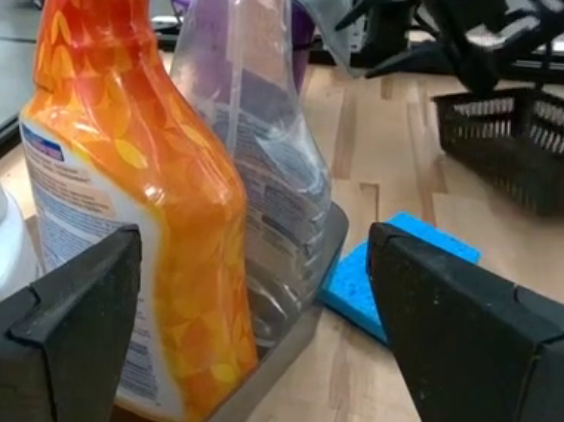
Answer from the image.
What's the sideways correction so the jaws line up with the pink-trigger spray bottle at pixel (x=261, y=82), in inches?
right by 0.4 in
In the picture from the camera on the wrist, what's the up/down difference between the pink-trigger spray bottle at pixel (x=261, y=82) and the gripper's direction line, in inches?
up by 0.6 in
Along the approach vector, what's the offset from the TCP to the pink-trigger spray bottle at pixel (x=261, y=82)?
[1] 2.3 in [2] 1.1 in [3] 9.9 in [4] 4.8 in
[4] 4.8 in
